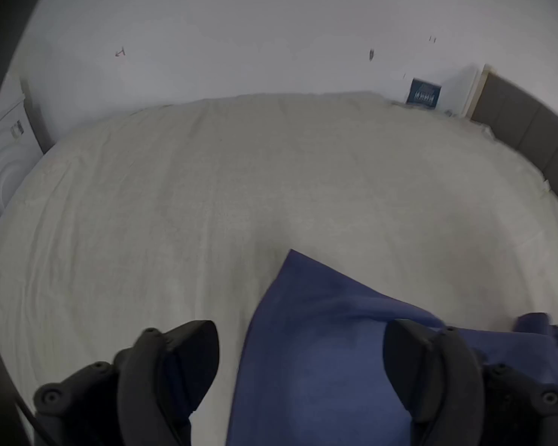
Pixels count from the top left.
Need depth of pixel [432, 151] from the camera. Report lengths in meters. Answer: 0.407
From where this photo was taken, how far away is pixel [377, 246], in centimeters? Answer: 24.6
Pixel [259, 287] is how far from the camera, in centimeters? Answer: 21.7
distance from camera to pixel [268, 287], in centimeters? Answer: 21.7
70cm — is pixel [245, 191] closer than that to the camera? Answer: Yes
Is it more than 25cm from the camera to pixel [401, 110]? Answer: Yes
